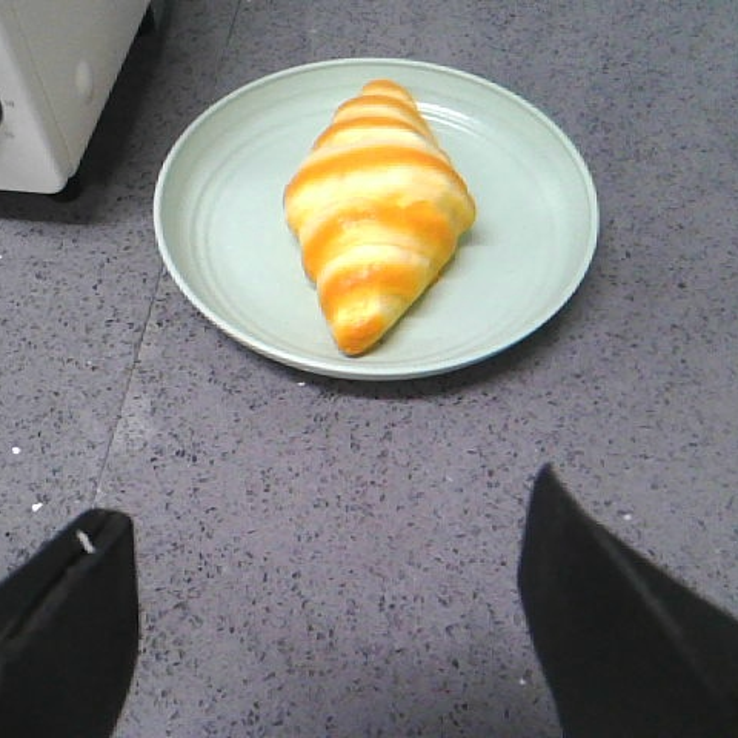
For the gripper to line up with the bread at <377, 200>, what vertical move in the gripper's own frame is needed? Answer in cm. Number only. Use signs: + is down.
-2.0
Quick check: fingertips to the plate at <229, 252>, along the approach axis, how far? Answer in cm. Number only.
24.9
Relative to my fingertips, how far to the side is the bread at <377, 200>? Answer in cm. Number only. Positive means right.
2.4
From the tips of the fingers, how far forward along the approach axis is the bread at <377, 200>? Answer in cm. Number only.
21.6
